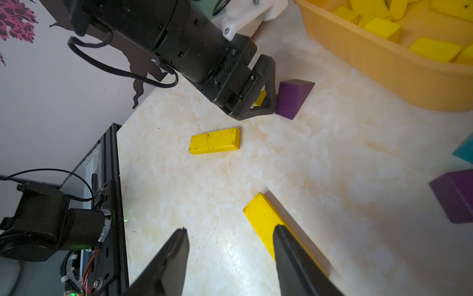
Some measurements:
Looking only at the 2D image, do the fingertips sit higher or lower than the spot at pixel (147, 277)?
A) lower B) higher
B)
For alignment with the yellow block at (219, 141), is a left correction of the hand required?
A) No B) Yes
B)
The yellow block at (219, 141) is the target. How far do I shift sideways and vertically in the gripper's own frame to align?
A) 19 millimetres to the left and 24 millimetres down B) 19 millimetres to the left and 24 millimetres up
A)
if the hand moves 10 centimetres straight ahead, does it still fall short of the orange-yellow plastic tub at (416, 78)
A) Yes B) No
B)
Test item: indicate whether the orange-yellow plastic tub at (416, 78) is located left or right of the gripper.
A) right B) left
A)
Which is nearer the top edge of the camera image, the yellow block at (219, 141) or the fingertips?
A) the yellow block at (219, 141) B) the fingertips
A)
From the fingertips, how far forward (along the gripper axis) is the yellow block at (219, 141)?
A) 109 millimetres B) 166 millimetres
B)
